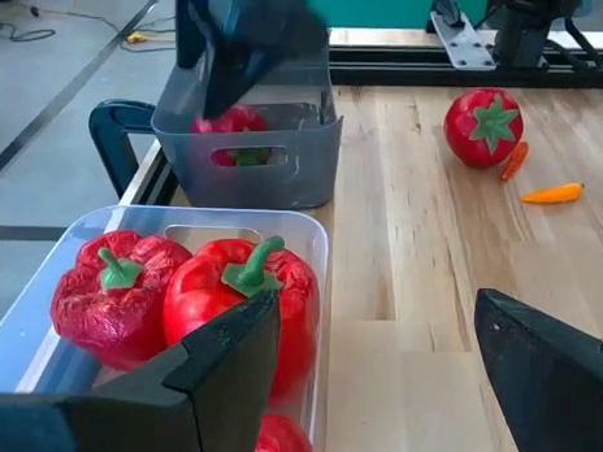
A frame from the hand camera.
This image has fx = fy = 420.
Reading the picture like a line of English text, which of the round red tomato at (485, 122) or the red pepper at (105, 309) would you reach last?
the round red tomato
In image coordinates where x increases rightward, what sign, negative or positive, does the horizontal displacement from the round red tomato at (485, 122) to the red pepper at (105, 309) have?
negative
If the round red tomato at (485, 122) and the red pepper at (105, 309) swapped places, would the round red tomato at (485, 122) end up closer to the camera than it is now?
yes
